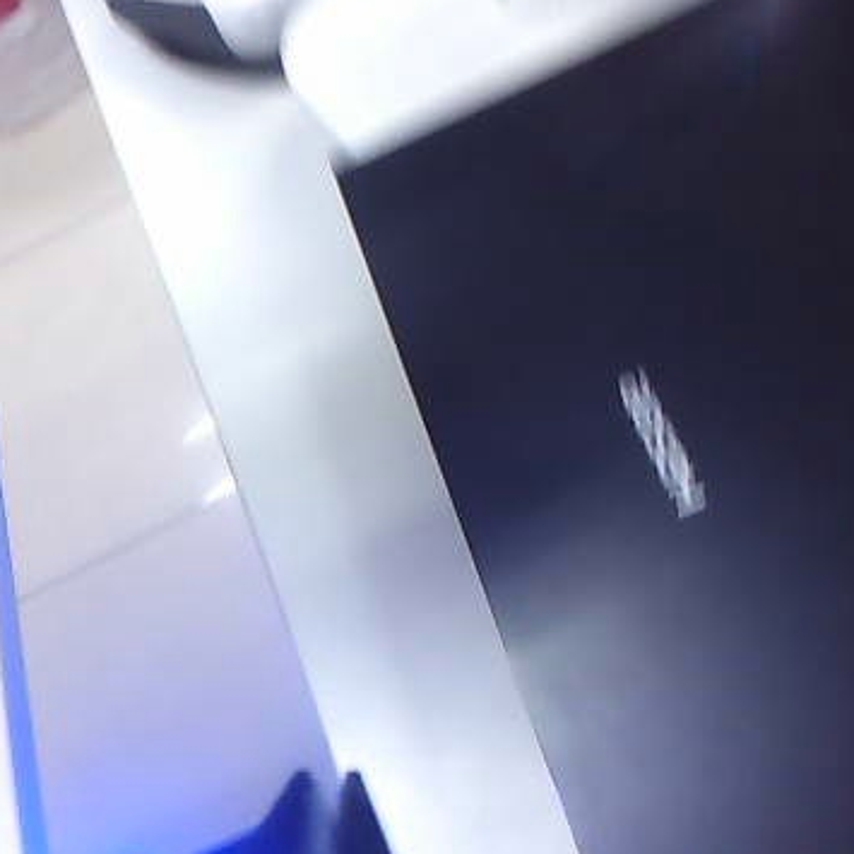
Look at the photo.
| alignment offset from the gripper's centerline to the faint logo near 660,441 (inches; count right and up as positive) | [3, -5] |
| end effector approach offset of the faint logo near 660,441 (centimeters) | 23 |
